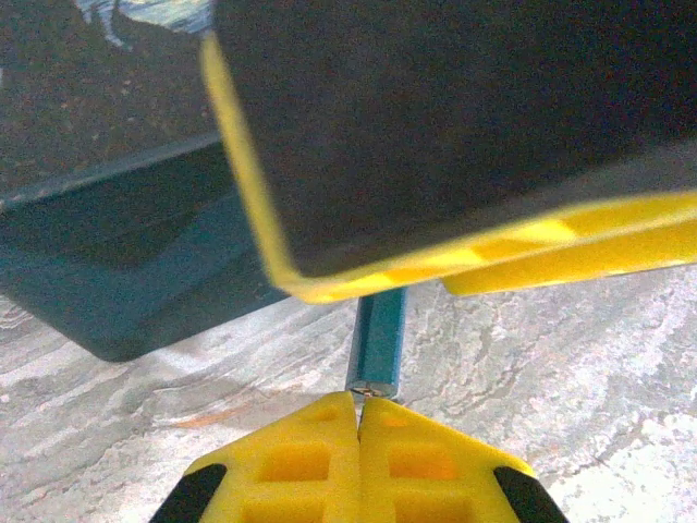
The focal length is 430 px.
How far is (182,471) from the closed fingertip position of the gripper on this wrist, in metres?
0.057

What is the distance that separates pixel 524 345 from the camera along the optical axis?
0.136m

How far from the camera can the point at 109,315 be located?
10.3cm

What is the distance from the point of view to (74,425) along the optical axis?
0.120m

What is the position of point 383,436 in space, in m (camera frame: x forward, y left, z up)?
(0.073, -0.005, -0.030)

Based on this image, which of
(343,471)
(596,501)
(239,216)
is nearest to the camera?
(343,471)

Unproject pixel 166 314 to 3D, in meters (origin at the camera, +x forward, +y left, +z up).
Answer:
(0.114, 0.050, -0.014)

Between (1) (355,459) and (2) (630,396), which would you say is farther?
(2) (630,396)

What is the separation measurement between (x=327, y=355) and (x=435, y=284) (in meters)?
0.044

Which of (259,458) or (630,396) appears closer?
(259,458)

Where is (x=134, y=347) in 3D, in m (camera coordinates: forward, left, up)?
(0.124, 0.064, -0.025)

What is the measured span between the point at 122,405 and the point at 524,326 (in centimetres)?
12.6

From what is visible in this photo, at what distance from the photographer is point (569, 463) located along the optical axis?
11.8cm

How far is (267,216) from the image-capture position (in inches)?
1.64

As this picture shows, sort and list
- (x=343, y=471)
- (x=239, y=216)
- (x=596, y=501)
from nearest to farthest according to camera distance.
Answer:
1. (x=343, y=471)
2. (x=239, y=216)
3. (x=596, y=501)

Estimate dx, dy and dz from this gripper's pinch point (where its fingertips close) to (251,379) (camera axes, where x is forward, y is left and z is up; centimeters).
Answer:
(3.5, 3.2, 0.0)

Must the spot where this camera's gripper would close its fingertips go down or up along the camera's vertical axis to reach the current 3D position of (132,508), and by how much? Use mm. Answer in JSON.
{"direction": "down", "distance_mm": 29}

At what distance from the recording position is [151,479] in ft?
0.374

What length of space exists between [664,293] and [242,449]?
0.489ft

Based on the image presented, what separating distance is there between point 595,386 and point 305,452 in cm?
10.1

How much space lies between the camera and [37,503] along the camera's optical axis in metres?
0.111

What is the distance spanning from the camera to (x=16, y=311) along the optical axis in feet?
0.452

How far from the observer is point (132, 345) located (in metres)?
0.123

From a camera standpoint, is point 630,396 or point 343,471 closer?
point 343,471

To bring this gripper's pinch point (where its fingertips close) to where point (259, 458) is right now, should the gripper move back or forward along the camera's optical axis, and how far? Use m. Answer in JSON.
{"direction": "back", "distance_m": 0.027}

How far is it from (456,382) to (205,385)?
0.076 m

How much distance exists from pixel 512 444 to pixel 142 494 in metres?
0.102
